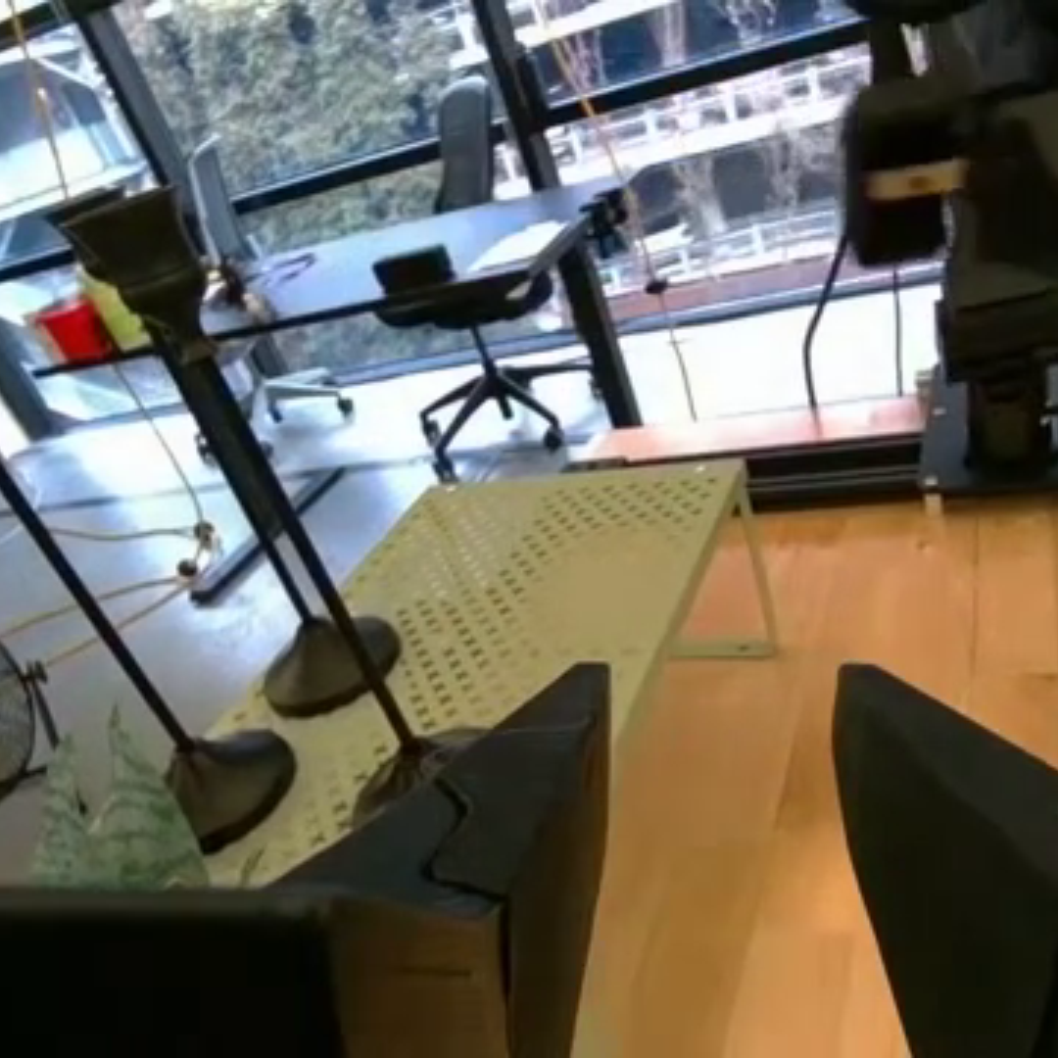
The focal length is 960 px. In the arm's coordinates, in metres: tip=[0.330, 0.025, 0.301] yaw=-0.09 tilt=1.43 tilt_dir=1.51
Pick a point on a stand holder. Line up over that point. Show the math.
Stand holder: pixel (227, 774)
Spot straight below the gripper: below the picture
Gap right in the picture ≈ -0.224 m
Gap up in the picture ≈ 0.217 m
Picture right, in the arm's axes = (cos(yaw), sin(yaw)) = (cos(-0.09), sin(-0.09)) = (0.996, -0.090)
Picture up, in the arm's axes = (-sin(yaw), cos(yaw)) = (0.090, 0.996)
Move = gap right × picture right + gap up × picture up = -0.224 × (0.996, -0.090) + 0.217 × (0.090, 0.996) = (-0.204, 0.236) m
Target = tip + move = (0.330, 0.025) + (-0.204, 0.236) = (0.126, 0.261) m
Distance to move = √((-0.204)² + 0.236²) = 0.312 m
Already lined up (within 0.02 m)? 0.312 ≥ 0.02, so no
